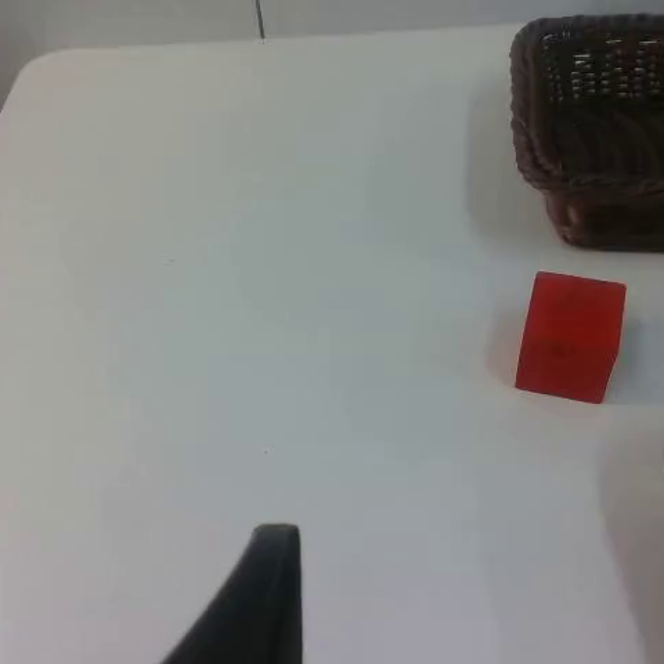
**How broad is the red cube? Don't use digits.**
Five centimetres

